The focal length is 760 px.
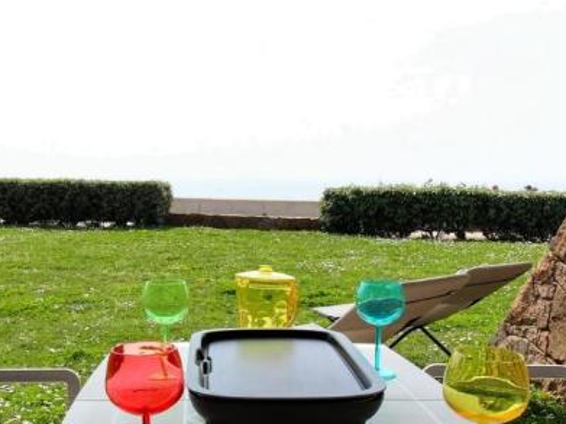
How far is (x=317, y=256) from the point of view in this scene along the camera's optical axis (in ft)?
27.1

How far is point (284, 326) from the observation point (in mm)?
1796

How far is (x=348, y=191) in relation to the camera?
10.7 meters

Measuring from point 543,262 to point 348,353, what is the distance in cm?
321

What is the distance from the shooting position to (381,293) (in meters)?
1.78

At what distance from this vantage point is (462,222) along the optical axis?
1059 cm

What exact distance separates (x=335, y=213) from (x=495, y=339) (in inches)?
245

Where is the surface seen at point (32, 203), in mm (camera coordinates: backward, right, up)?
(-11049, -3711, 114)

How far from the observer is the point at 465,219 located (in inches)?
416

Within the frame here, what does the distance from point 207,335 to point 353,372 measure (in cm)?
35

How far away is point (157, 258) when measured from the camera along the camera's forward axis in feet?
26.4

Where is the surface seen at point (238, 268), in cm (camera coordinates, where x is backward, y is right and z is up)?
(-732, -44, -56)

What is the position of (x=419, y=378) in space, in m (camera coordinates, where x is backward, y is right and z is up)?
(-1.73, 0.31, -0.38)

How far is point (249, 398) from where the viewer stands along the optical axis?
105cm

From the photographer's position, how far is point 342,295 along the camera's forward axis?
628 cm

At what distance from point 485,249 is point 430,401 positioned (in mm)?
7863
